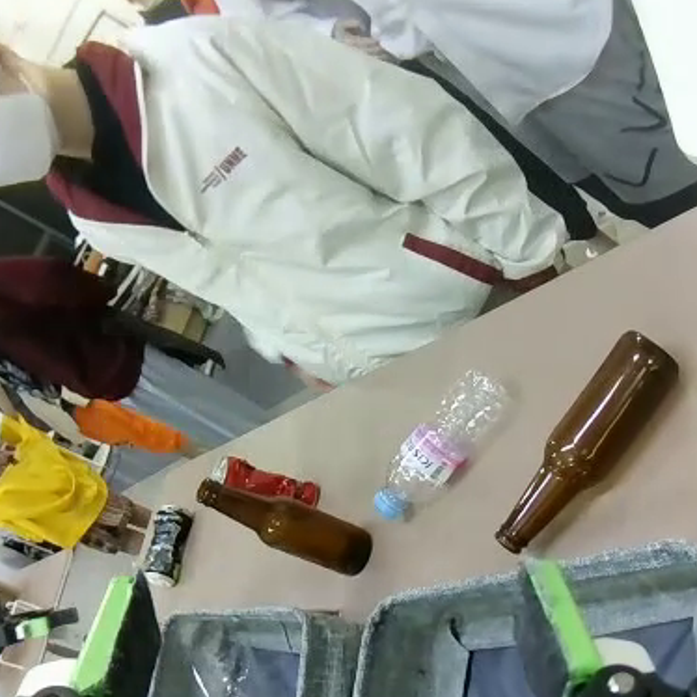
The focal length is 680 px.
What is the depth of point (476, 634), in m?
0.523
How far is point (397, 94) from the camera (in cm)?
66.1
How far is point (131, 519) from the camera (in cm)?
274.3
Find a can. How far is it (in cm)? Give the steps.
Location: (172, 522)
Edges: (157, 583), (176, 505)
Span in pixels = √((176 − 157)² + (583 − 505)²) = 80 px
Actual span ≈ 13.5 cm
Depth = focal length × actual span / span in pixels = 680 × 13.5 / 80 = 114.8 cm
